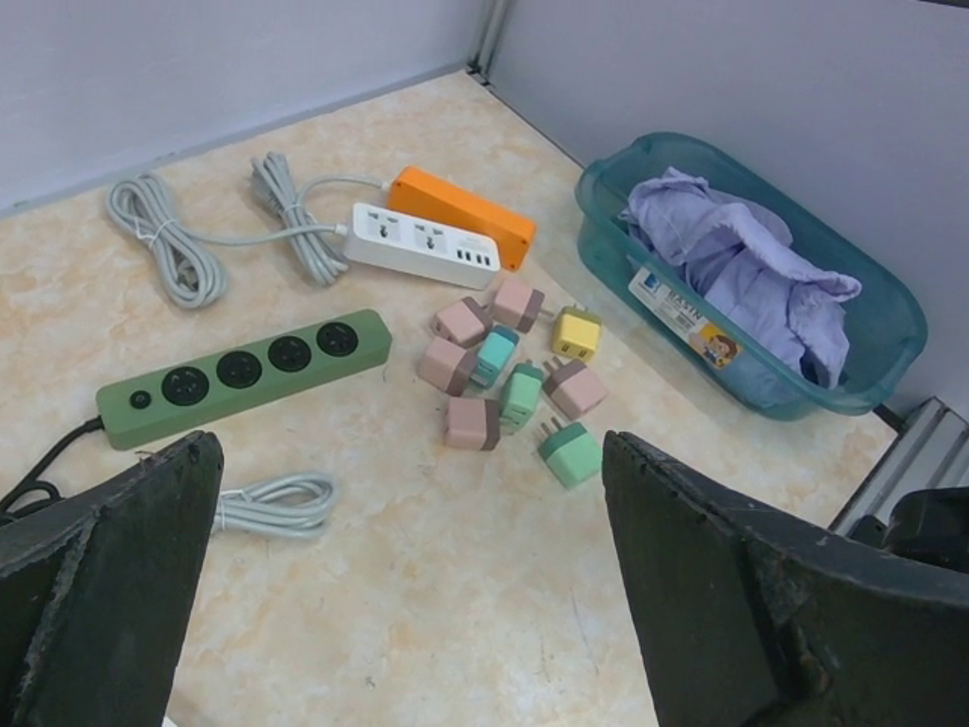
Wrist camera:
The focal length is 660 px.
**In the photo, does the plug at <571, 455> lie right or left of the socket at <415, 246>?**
Right

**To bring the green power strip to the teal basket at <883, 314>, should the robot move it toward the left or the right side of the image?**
Right

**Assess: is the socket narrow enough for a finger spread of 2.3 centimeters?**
No

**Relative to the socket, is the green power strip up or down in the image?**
Down

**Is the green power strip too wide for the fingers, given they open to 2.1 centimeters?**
Yes

